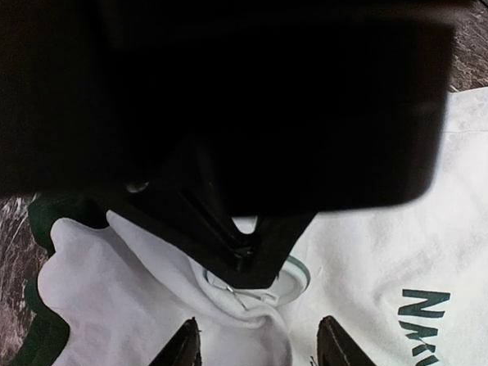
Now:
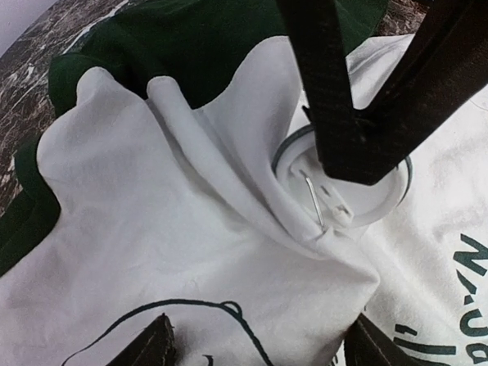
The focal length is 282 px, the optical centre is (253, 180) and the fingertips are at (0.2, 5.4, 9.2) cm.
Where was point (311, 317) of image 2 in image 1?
out of view
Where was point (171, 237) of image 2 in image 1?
[152, 336]
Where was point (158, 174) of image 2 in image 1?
[126, 295]
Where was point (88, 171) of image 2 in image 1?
[78, 300]
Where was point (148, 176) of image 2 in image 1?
[121, 299]
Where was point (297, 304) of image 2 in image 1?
out of view
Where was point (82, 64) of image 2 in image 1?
[49, 215]
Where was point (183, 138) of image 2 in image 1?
[142, 258]
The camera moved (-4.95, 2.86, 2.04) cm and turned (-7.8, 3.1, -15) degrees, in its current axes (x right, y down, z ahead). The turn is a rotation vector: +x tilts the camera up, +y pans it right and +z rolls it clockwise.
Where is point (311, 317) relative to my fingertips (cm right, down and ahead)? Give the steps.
In image 1: out of view, so can't triangulate
Depth ≈ 8.5 cm
Right of the camera ≈ 2.0 cm
Down from the camera ≈ 4.6 cm
From the fingertips = (right, down, depth) − fingertips = (2.0, 4.6, 8.5) − (0.2, 5.4, 9.2) = (1.8, -0.8, -0.7) cm
Between the fingers? yes
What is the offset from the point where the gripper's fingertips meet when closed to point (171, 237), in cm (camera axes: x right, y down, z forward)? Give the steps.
In image 1: (152, 336)
Lens distortion: too large to triangulate
Depth ≈ 11.4 cm
Right of the camera ≈ -3.5 cm
Down from the camera ≈ 2.4 cm
From the fingertips = (right, down, depth) − fingertips = (-3.5, 2.4, 11.4) − (0.2, 5.4, 9.2) = (-3.7, -3.0, 2.2) cm
Between the fingers? no
